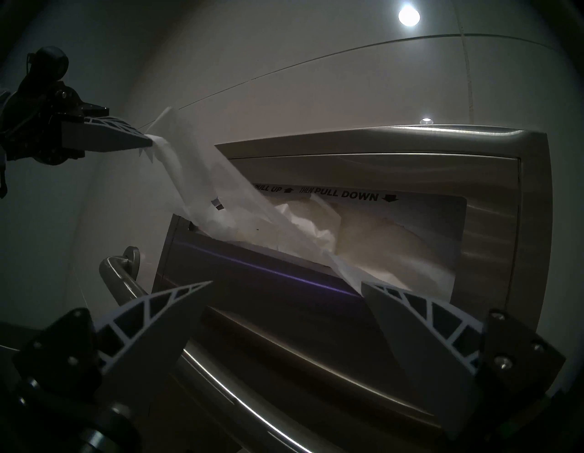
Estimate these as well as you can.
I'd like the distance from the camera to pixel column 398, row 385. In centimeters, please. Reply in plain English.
Around 13.6 centimetres.

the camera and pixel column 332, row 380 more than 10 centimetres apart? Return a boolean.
true

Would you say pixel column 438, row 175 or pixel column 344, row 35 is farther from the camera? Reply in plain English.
Pixel column 344, row 35 lies farther out.

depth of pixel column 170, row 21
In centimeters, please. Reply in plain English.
It's roughly 100.8 centimetres from the lens.

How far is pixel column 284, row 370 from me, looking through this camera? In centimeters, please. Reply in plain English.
The camera is 18.8 centimetres from pixel column 284, row 370.

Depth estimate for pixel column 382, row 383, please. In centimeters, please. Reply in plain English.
It's about 14.2 centimetres away.

